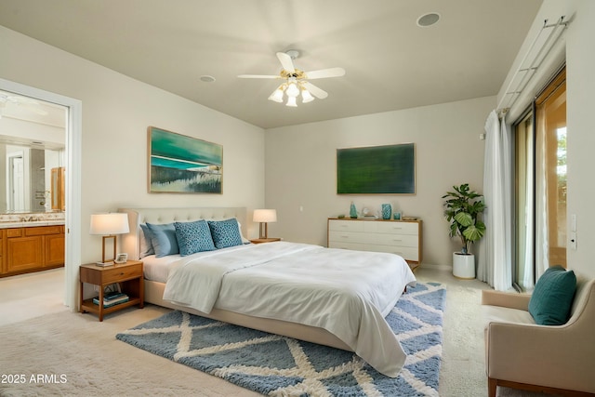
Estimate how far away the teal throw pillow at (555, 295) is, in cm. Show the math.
Endpoints: (553, 266), (553, 325)
Actual span ≈ 34.7 cm
Span in pixels = 325 − 266 = 59 px
Focal length ≈ 310 px
Depth = focal length × actual span / span in pixels = 310 × 34.7 / 59 = 182.3 cm
